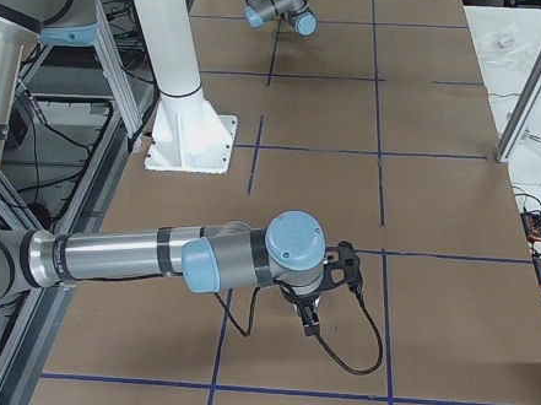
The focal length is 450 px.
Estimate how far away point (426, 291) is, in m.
1.171
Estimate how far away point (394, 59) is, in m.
1.786
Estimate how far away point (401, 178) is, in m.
1.402
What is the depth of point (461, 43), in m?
1.863
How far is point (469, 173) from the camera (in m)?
1.415
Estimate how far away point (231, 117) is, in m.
1.551
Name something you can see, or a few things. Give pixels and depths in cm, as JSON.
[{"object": "white pedestal column", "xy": [187, 134], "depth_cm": 137.1}]
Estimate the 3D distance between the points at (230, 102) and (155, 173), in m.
0.420
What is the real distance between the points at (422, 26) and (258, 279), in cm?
177.3
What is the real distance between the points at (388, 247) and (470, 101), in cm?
75.8
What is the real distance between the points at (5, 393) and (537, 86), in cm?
218.3
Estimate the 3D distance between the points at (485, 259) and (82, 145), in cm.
226.3
